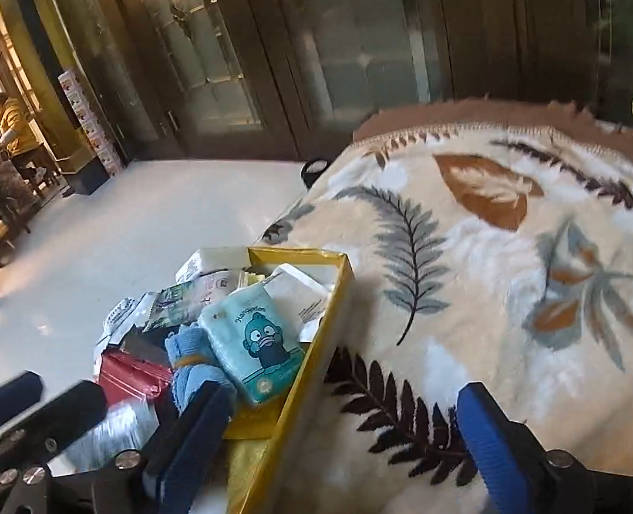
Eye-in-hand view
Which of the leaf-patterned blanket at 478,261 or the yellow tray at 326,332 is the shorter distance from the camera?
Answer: That's the yellow tray.
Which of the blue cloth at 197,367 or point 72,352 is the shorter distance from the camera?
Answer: That's the blue cloth at 197,367.
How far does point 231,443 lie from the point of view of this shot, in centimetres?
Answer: 23.8 cm.
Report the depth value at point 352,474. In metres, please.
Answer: The depth is 0.220 m.
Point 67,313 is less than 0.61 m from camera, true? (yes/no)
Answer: no
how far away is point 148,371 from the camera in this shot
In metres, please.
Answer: 0.228 m.
